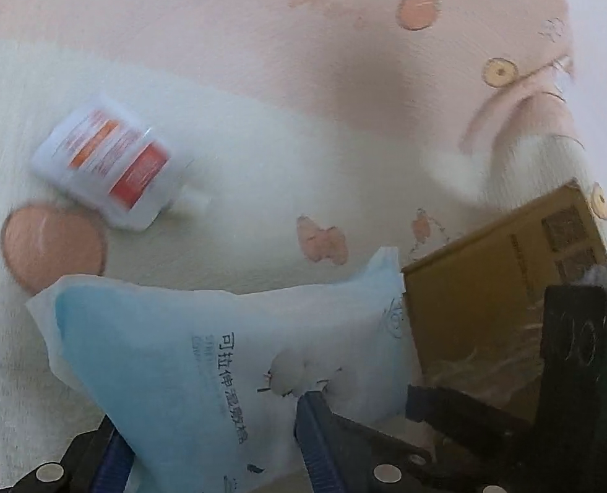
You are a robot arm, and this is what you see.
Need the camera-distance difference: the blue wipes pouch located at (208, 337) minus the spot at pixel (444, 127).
About -444 mm
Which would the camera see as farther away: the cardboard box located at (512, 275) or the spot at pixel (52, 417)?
The cardboard box located at (512, 275)
